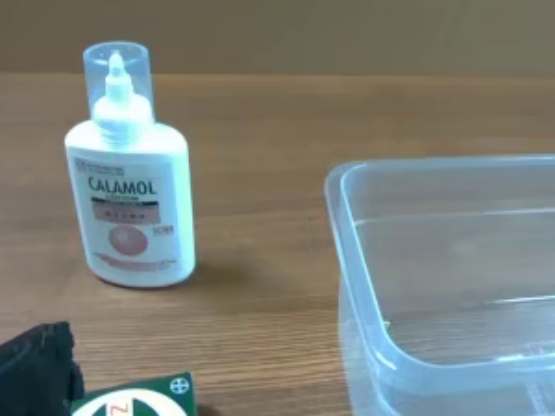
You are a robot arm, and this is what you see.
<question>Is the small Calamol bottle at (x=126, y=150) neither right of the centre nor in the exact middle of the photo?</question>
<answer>yes</answer>
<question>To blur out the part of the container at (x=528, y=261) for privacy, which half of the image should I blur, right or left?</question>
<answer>right</answer>
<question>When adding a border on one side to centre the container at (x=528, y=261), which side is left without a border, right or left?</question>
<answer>left</answer>
